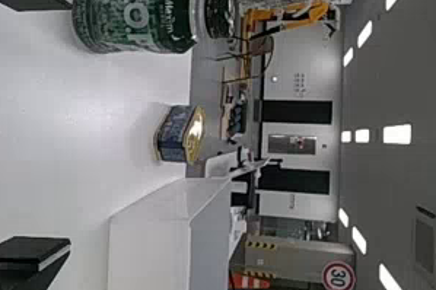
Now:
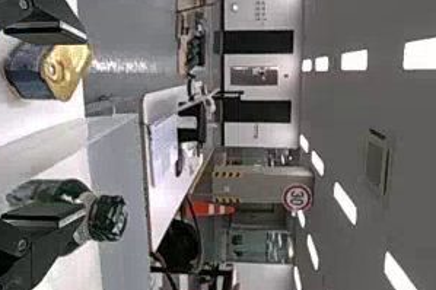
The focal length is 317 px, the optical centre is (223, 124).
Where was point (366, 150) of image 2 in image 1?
[414, 229]
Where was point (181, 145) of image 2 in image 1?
[230, 209]
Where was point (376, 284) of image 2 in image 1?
out of view
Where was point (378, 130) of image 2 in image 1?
[426, 207]
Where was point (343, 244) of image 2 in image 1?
out of view
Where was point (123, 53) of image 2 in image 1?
hidden
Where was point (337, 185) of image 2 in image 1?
[383, 267]
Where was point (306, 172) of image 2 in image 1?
[347, 250]
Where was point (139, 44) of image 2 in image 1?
hidden
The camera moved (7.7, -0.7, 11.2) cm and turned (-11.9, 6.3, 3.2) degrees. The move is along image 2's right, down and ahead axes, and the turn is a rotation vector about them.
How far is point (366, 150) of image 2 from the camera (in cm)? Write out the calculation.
Same point in image 1: (414, 229)
Lens distortion: small
Corrected for the turn = (414, 229) rotated by (11.9, -6.3, -3.2) degrees = (366, 147)
Parallax in y = 147 − 150 = -3 px, too small to triangulate
Depth ≈ 451.1 cm
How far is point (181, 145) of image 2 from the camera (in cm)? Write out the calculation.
Same point in image 1: (230, 209)
Lens distortion: small
Corrected for the turn = (230, 209) rotated by (11.9, -6.3, -3.2) degrees = (198, 142)
Parallax in x = 198 − 181 = 17 px
Pixels from centre = 198 − 223 = -25 px
Depth = (focal length × move right − pixels from centre × move ahead) ÷ parallax = (317 × 7.7 − (-25) × 11.2) ÷ 17 = (2440.9 − (-280)) ÷ 17 = 2720.9 ÷ 17 = 160.1 cm
